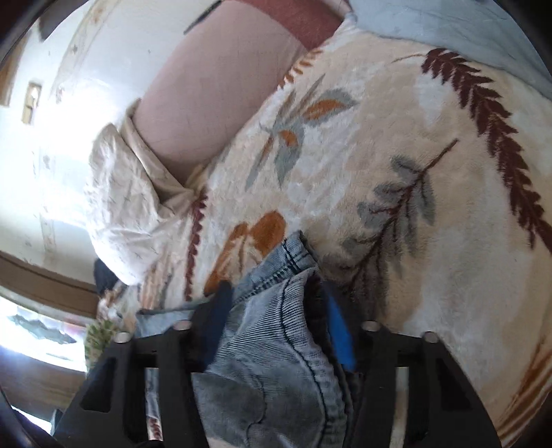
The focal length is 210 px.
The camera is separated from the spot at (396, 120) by 15cm.
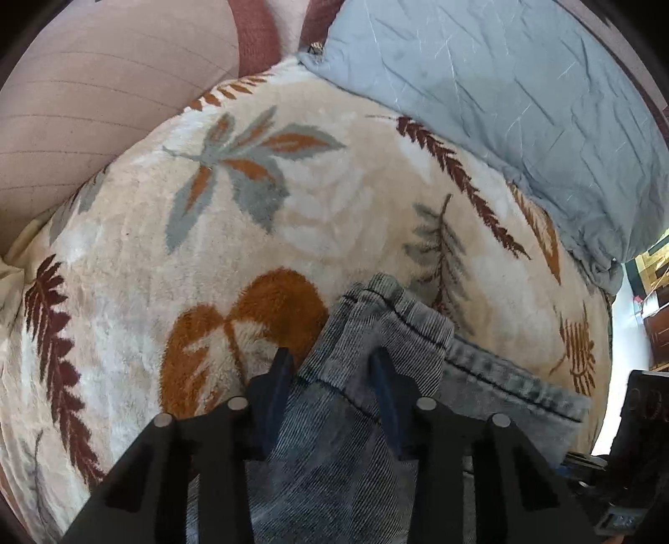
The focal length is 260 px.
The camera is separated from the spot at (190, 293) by 13cm.
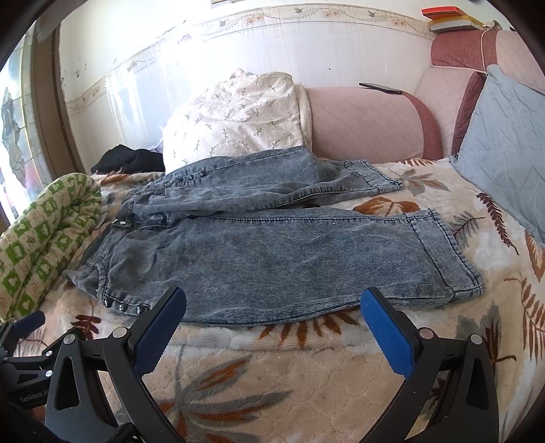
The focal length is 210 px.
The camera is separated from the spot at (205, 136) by 46cm.
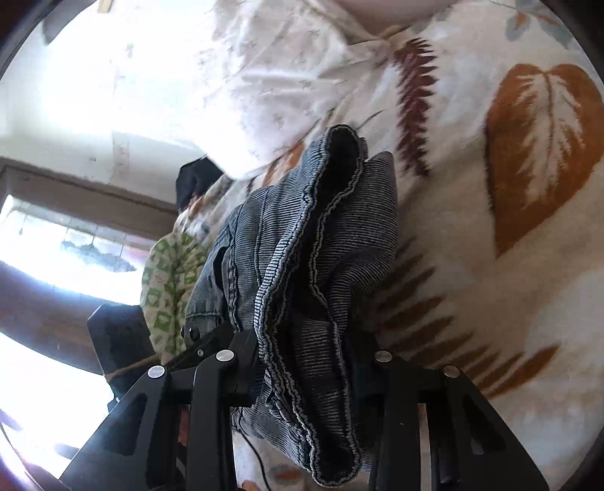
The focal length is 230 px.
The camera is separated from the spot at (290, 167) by 33cm.
